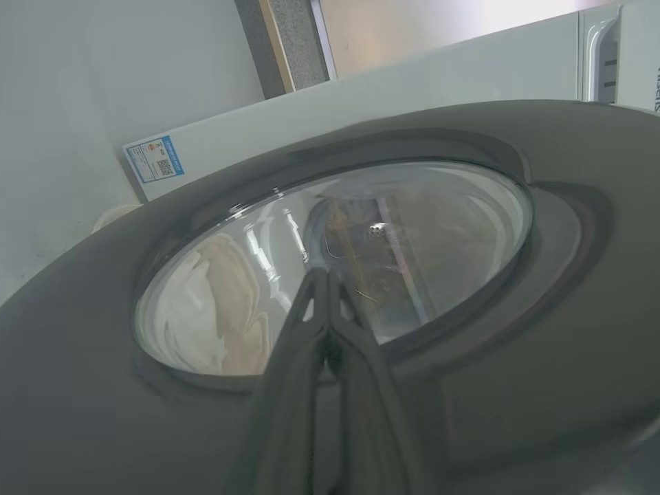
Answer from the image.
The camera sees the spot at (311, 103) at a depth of 42.9 cm.
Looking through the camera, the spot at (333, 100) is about 42.5 cm away.
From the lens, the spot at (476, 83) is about 39.6 cm away.
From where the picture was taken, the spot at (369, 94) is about 41.6 cm away.
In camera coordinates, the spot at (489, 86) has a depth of 39.6 cm.
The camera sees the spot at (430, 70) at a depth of 39.7 cm.
